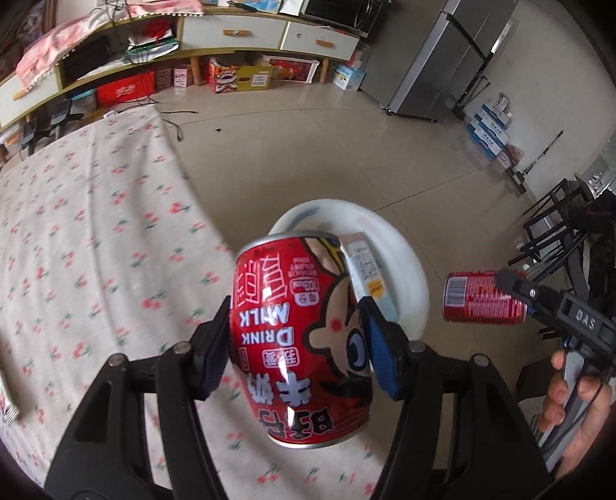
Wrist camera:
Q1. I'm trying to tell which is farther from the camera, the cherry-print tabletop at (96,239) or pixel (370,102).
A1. pixel (370,102)

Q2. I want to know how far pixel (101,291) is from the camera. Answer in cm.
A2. 13.3

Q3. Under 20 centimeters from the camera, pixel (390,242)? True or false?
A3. False.

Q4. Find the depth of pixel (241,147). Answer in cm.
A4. 72.1

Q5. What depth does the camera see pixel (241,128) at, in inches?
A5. 30.6

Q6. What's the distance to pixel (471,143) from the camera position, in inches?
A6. 70.9

